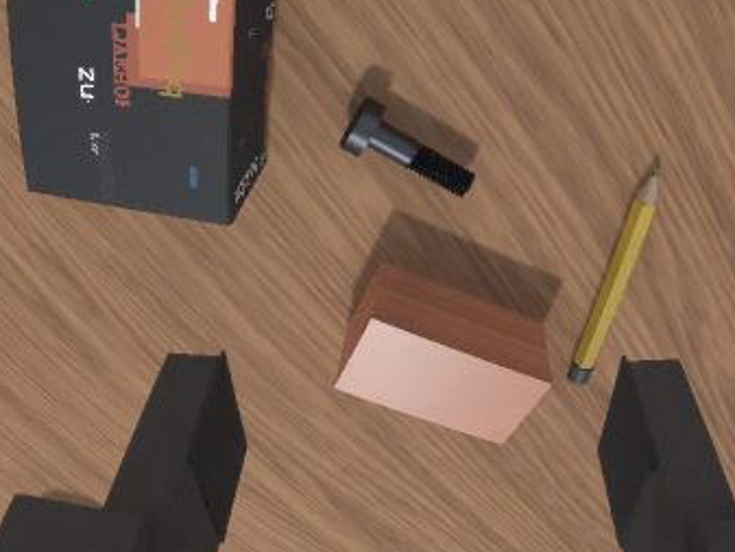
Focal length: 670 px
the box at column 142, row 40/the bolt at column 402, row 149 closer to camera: the box
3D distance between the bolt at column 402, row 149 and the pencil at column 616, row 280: 9.4cm
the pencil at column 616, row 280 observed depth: 23.6cm
